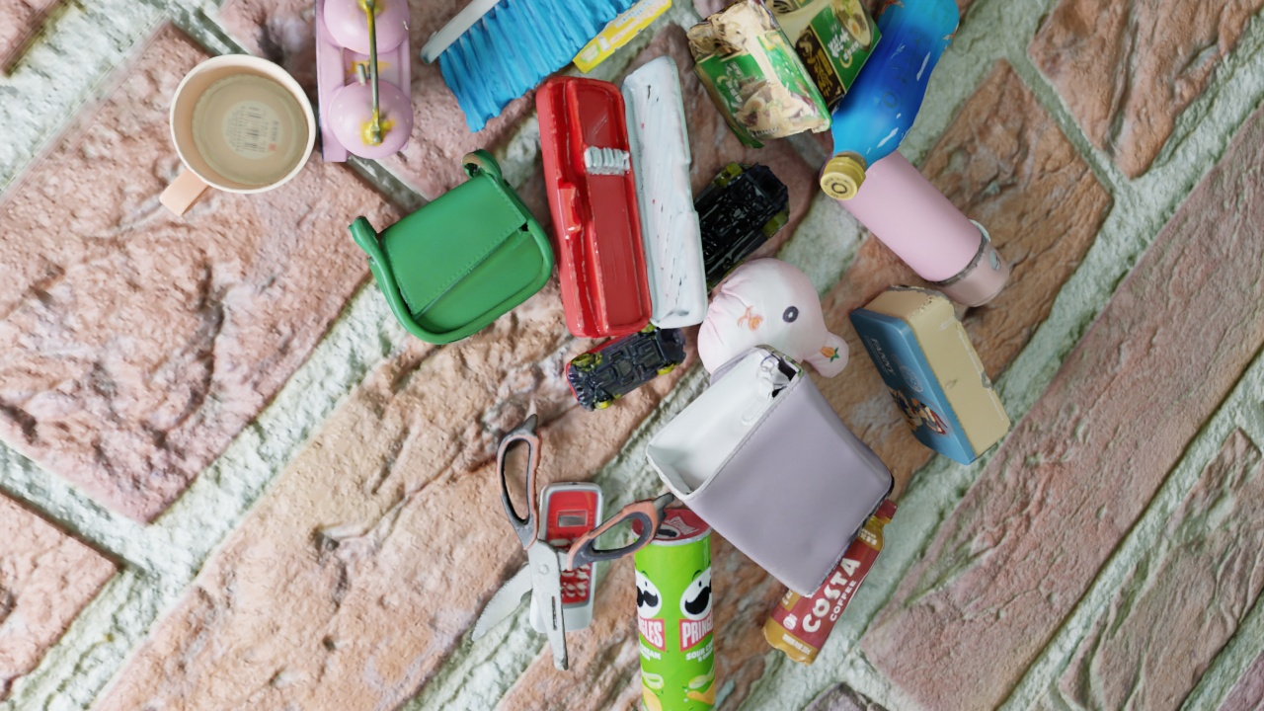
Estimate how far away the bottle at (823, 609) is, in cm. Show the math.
Edge pixels: (887, 499), (789, 657)
True size across the line of sight ≈ 17.8 cm
Size in the image = √((887 - 789)² + (657 - 499)²) = 186 px
Focal length ≈ 910 px
Depth = focal length × true size / size in the image = 910 × 17.8 / 186 = 87.1 cm
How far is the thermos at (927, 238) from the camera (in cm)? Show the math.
Edge pixels: (834, 157), (994, 298)
True size across the line of sight ≈ 19.4 cm
Size in the image = √((994 - 834)² + (298 - 157)²) = 213 px
Depth = focal length × true size / size in the image = 910 × 19.4 / 213 = 82.9 cm
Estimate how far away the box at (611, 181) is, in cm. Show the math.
Edge pixels: (586, 77), (620, 337)
True size across the line of sight ≈ 19.7 cm
Size in the image = √((620 - 586)² + (337 - 77)²) = 262 px
Depth = focal length × true size / size in the image = 910 × 19.7 / 262 = 68.4 cm
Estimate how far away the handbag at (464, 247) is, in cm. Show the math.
Edge pixels: (385, 298), (532, 212)
True size across the line of sight ≈ 12.9 cm
Size in the image = √((532 - 385)² + (298 - 212)²) = 170 px
Depth = focal length × true size / size in the image = 910 × 12.9 / 170 = 69.1 cm
